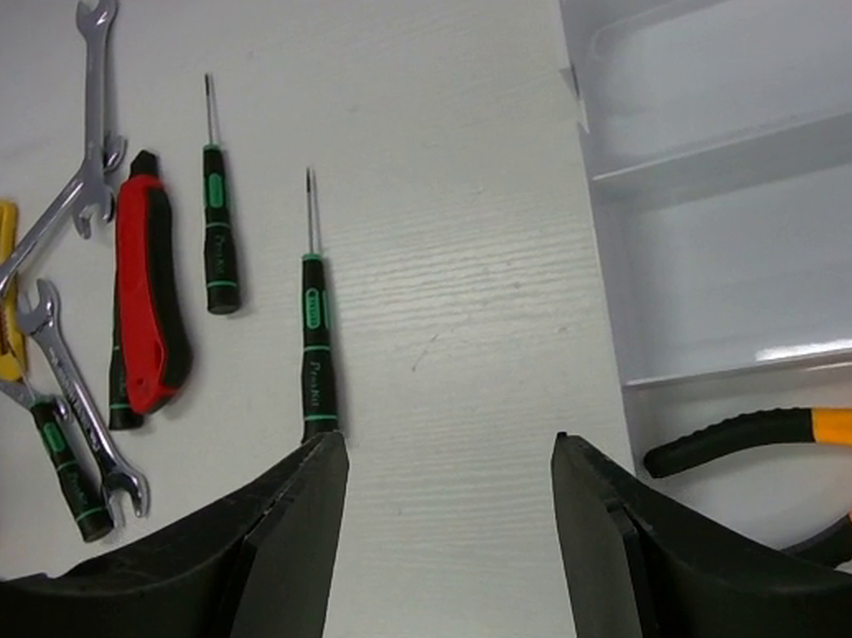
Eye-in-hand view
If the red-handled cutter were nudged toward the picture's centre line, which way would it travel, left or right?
right

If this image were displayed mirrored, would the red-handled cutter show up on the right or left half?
right

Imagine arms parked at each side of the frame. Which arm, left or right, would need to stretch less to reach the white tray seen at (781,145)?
right

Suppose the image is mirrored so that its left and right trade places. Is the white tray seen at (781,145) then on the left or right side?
left

